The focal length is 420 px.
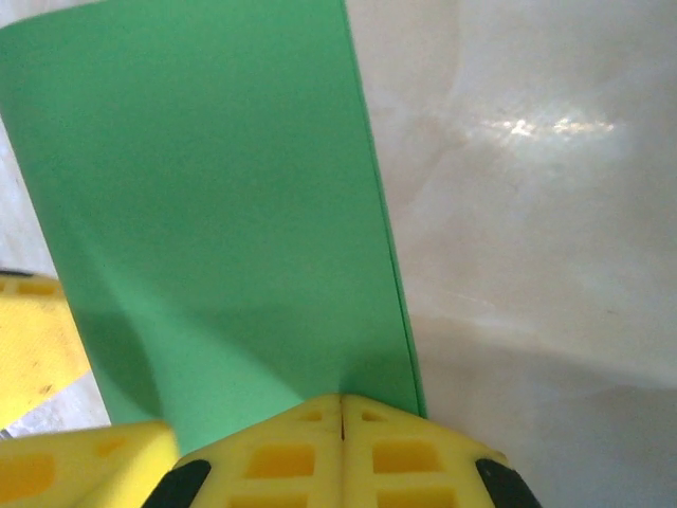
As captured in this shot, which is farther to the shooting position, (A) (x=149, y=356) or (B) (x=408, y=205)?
(A) (x=149, y=356)

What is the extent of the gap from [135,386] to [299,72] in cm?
10.0

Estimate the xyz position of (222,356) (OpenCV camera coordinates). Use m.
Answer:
(-0.029, 0.024, 0.104)

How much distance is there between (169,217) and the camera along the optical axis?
0.10 meters

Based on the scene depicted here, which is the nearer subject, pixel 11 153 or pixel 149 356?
pixel 149 356

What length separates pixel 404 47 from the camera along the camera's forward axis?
0.06m

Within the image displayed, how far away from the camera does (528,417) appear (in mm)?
67

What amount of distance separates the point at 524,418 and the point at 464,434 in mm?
12

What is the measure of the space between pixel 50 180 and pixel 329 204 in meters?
0.08

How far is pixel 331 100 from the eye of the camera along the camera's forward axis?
7.0cm

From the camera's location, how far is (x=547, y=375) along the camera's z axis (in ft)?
0.21

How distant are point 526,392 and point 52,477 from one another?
0.08 meters

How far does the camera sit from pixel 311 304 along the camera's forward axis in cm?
8.5

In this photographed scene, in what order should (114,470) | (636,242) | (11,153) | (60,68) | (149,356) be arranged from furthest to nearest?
(11,153)
(149,356)
(60,68)
(114,470)
(636,242)

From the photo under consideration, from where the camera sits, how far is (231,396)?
109 mm

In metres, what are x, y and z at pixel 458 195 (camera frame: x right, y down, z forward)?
(0.018, -0.010, 0.063)

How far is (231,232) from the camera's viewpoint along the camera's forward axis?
0.09m

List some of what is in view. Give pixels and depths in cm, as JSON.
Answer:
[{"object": "paper", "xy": [211, 213], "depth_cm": 8.9}]
